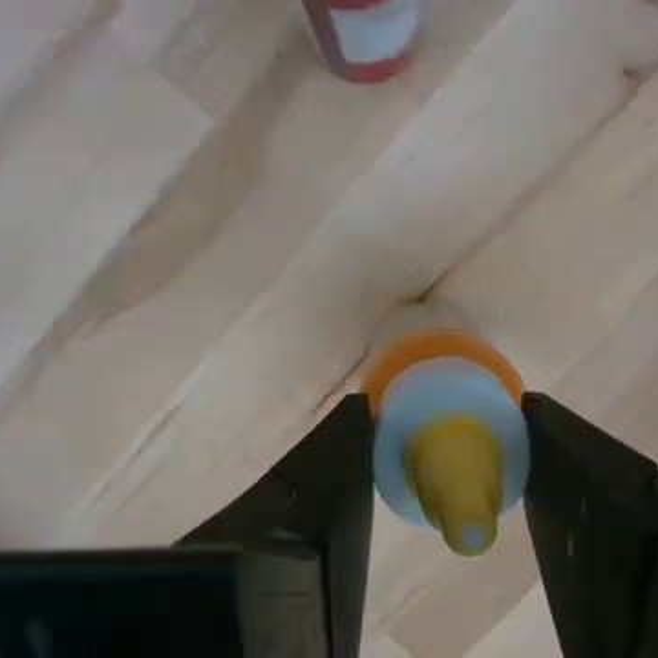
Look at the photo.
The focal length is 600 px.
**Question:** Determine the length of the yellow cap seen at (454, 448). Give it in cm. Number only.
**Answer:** 2.1

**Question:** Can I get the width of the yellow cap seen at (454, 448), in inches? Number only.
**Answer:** 0.6

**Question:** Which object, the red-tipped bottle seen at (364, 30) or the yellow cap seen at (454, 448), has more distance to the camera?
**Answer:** red-tipped bottle

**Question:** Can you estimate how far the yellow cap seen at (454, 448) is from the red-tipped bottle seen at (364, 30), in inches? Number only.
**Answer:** 3.9

